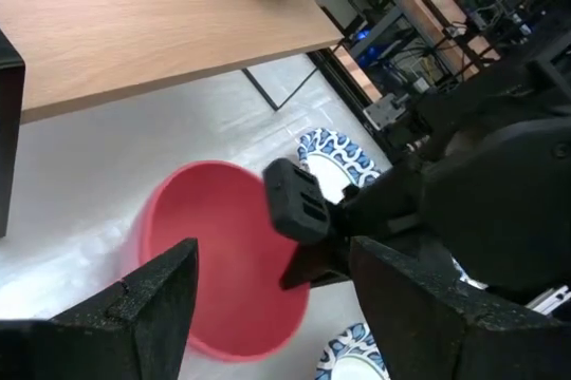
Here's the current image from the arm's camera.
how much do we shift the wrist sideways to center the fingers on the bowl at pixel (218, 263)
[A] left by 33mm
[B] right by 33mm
A
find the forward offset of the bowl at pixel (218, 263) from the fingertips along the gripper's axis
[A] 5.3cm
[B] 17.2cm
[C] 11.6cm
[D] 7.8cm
B
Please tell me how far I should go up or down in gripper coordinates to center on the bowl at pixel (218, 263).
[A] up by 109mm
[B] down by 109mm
B
